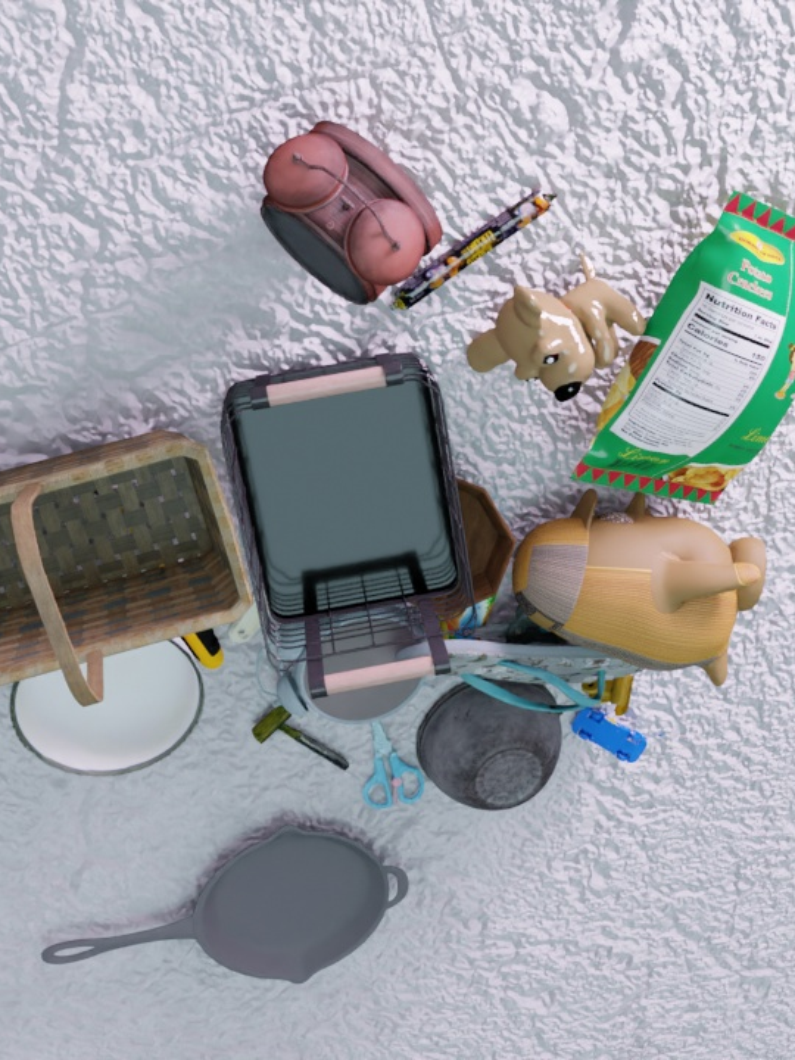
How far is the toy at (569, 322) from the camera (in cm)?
105.3
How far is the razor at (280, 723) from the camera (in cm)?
124.3
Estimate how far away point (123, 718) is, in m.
1.08
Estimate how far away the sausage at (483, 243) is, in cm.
104.0
